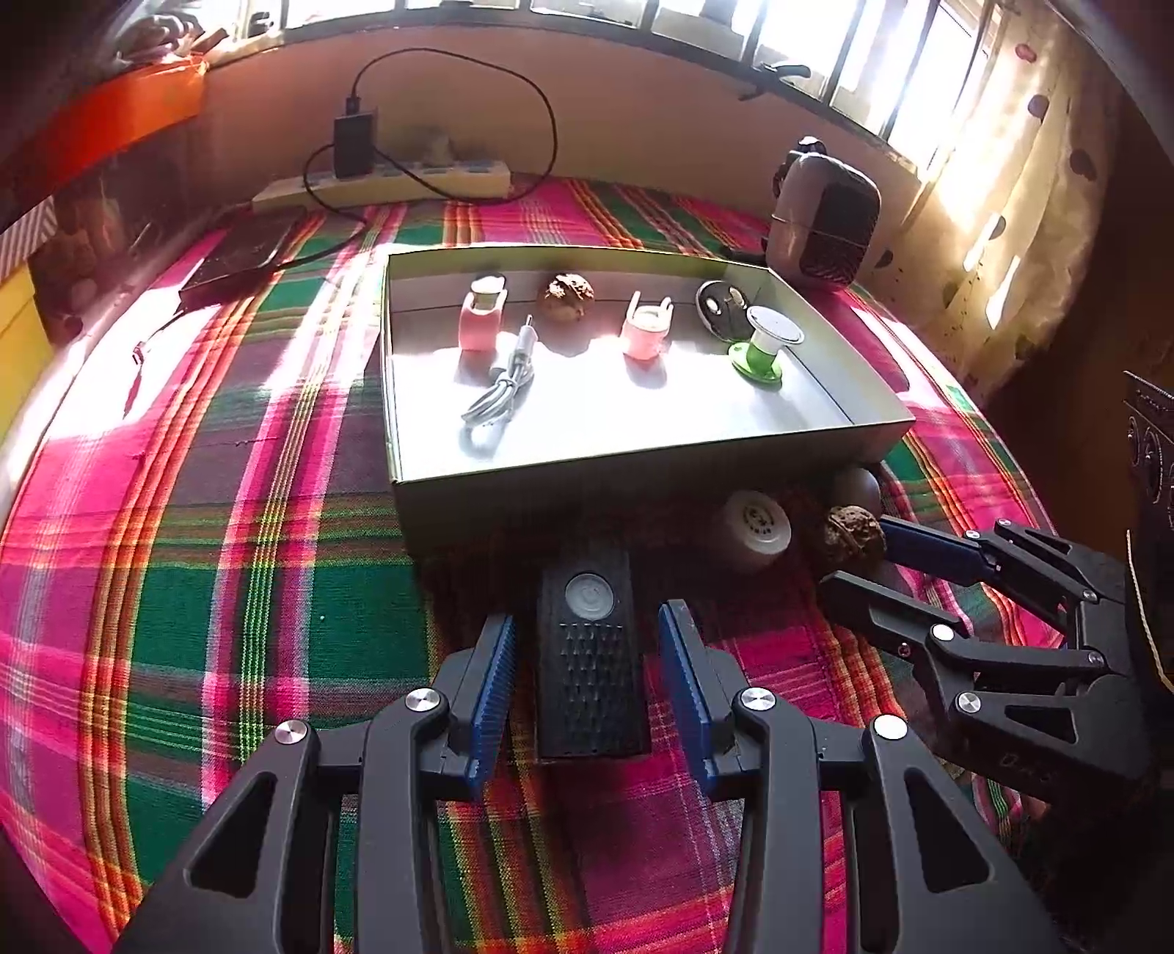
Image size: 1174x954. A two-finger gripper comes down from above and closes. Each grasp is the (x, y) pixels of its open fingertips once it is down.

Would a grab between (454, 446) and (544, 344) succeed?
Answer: Yes

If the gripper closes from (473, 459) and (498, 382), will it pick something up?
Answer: No

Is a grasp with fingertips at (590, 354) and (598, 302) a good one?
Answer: No

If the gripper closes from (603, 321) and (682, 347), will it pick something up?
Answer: Yes

